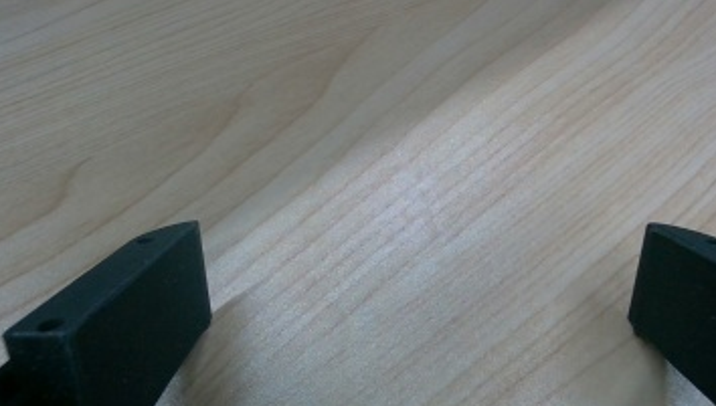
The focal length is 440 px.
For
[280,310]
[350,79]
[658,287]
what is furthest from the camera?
[350,79]

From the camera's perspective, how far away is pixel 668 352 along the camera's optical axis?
0.08 metres

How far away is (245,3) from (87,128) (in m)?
0.10

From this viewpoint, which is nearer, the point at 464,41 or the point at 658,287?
the point at 658,287

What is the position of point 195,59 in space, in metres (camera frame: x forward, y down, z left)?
(0.190, -0.061, 0.069)

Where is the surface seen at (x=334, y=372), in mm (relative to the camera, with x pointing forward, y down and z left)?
(109, 42, 6)

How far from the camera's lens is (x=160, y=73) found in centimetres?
18.5

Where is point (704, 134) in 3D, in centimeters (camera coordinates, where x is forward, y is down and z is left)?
(15.1, -2.5, -12.5)

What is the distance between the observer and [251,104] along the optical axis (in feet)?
0.56

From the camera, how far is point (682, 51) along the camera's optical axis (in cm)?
18.0

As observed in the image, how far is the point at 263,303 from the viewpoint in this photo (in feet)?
0.40

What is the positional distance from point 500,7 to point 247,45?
11.9 cm

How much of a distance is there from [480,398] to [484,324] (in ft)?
0.06

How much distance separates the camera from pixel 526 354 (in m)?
0.11

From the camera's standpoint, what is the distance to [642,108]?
16.0 centimetres

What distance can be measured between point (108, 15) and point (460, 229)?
0.645 feet

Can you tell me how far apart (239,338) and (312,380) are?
0.073ft

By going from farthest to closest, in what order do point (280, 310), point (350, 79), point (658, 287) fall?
1. point (350, 79)
2. point (280, 310)
3. point (658, 287)

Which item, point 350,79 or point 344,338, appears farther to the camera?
point 350,79

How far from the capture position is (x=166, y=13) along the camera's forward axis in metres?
0.21

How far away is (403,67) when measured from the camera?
180 mm

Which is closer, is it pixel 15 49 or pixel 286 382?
pixel 286 382

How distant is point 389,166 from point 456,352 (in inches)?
2.57
